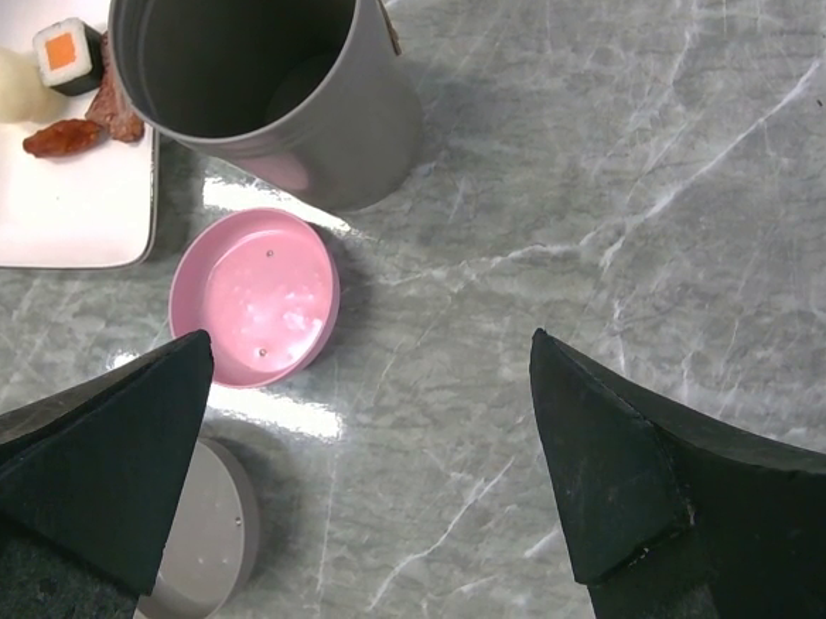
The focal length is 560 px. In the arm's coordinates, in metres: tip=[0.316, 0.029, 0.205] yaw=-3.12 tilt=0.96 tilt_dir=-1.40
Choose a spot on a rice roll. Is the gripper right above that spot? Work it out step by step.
Rice roll: pixel (70, 52)
Where the gripper would land: (450, 327)
Gap right in the image ≈ -0.246 m
Gap up in the image ≈ 0.182 m
Image right, in the arm's axes = (cos(yaw), sin(yaw)) = (cos(-3.12), sin(-3.12)) = (-1.000, -0.022)
Image up, in the arm's axes = (-sin(yaw), cos(yaw)) = (0.022, -1.000)
Move = gap right · image right + gap up · image up = -0.246 · (-1.000, -0.022) + 0.182 · (0.022, -1.000) = (0.250, -0.177) m
Target = tip + move = (0.316, 0.029) + (0.250, -0.177) = (0.566, -0.148) m
Distance to move = √(0.250² + (-0.177)²) = 0.306 m
Lined up (within 0.02 m)? 0.306 ≥ 0.02, so no
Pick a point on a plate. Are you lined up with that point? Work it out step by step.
Plate: pixel (255, 283)
Where the gripper would land: (450, 327)
Gap right in the image ≈ -0.124 m
Gap up in the image ≈ 0.028 m
Image right, in the arm's axes = (cos(yaw), sin(yaw)) = (cos(-3.12), sin(-3.12)) = (-1.000, -0.022)
Image up, in the arm's axes = (-sin(yaw), cos(yaw)) = (0.022, -1.000)
Move = gap right · image right + gap up · image up = -0.124 · (-1.000, -0.022) + 0.028 · (0.022, -1.000) = (0.125, -0.025) m
Target = tip + move = (0.316, 0.029) + (0.125, -0.025) = (0.441, 0.004) m
Distance to move = √(0.125² + (-0.025)²) = 0.127 m
Lined up (within 0.02 m)? 0.127 ≥ 0.02, so no
